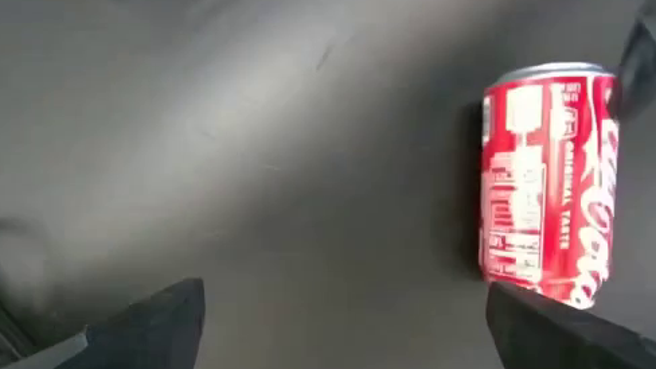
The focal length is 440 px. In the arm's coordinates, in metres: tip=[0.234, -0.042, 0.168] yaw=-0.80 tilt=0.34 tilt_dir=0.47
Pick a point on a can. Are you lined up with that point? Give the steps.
Can: pixel (543, 181)
Going straight down, the gripper lands at: (293, 251)
Gap right in the image ~ 0.124 m
Gap up in the image ~ 0.040 m
Image right, in the arm's axes = (cos(yaw), sin(yaw)) = (cos(-0.80), sin(-0.80)) = (0.697, -0.717)
Image up, in the arm's axes = (-sin(yaw), cos(yaw)) = (0.717, 0.697)
Move = gap right * image right + gap up * image up = 0.124 * (0.697, -0.717) + 0.040 * (0.717, 0.697) = (0.115, -0.061) m
New position = tip + move = (0.234, -0.042) + (0.115, -0.061) = (0.349, -0.103) m
Length of the move = sqrt(0.115**2 + (-0.061)**2) = 0.130 m
Lined up (within 0.02 m)? 0.130 >= 0.02, so no
